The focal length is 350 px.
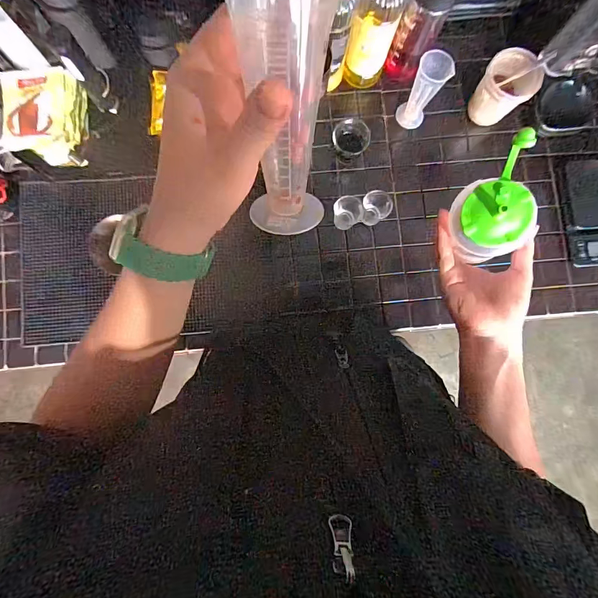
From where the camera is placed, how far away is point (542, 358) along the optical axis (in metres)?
1.539

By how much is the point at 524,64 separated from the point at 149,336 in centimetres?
71.4

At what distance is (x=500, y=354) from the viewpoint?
0.353m

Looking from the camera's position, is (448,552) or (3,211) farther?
(3,211)

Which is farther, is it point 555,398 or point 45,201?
point 555,398

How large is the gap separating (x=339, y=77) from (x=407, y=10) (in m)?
0.148

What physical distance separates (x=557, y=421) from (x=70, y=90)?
2.007 meters

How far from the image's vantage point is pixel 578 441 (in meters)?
1.544

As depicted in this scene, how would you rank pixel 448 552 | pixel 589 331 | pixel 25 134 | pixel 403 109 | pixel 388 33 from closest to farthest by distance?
pixel 448 552
pixel 25 134
pixel 388 33
pixel 403 109
pixel 589 331

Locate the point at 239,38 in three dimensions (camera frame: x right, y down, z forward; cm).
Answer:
(-2.9, -12.6, 17.1)

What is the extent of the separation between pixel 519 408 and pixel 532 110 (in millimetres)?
608

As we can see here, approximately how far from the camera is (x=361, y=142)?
630 mm

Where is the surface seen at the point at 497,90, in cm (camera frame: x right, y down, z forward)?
(33.9, -35.6, 60.5)

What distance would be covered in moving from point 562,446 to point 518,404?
1618mm

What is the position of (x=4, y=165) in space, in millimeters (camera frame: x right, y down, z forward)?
(-514, -234, 617)

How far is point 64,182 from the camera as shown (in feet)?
2.035

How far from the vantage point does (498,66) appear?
587 millimetres

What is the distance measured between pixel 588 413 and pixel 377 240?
1.528 metres

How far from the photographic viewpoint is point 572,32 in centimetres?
58.5

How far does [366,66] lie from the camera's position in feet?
2.138

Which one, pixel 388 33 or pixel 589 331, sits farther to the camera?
pixel 589 331

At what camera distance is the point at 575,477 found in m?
1.555

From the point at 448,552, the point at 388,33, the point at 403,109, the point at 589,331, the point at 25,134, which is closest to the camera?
the point at 448,552
